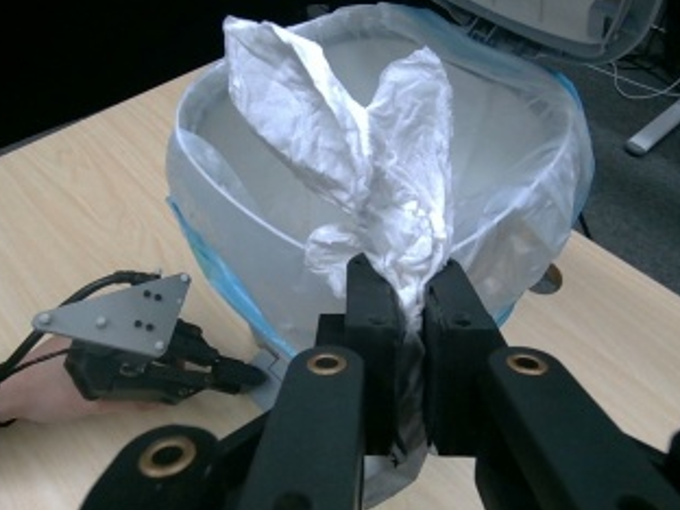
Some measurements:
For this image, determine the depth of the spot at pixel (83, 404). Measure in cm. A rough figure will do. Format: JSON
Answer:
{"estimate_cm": 34}
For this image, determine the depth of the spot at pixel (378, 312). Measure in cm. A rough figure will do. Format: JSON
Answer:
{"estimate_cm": 8}
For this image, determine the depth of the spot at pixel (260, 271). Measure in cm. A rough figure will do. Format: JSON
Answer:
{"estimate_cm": 22}
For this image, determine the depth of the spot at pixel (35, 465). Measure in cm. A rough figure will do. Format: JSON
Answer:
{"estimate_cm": 37}
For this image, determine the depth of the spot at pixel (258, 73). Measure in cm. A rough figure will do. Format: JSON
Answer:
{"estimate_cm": 11}
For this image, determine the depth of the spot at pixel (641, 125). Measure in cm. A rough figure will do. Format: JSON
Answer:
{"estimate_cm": 164}
